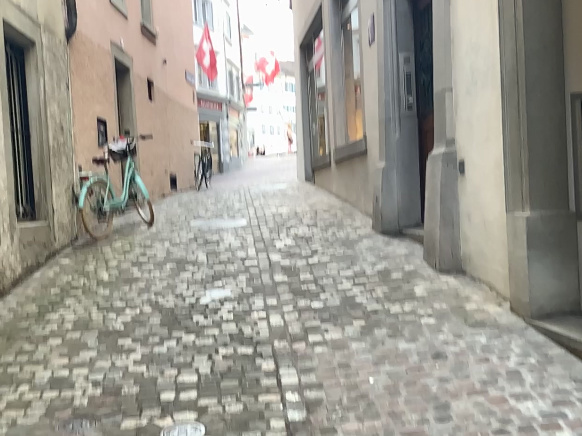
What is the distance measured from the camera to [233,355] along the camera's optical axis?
4.02m

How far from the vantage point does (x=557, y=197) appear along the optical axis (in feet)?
13.9

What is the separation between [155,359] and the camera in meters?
4.00

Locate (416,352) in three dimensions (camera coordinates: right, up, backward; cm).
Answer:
(64, -69, -387)

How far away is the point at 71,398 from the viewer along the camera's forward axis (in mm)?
3464

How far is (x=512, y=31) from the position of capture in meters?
4.24

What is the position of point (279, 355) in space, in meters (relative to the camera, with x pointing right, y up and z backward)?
(-0.06, -0.73, -3.98)

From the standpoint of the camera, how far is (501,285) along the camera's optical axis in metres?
4.69

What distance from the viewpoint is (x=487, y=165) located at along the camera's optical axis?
15.9ft

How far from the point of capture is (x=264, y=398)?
340cm

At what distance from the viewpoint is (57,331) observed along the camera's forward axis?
180 inches

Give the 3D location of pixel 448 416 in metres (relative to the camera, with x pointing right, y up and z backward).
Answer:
(0.64, -0.80, -3.07)
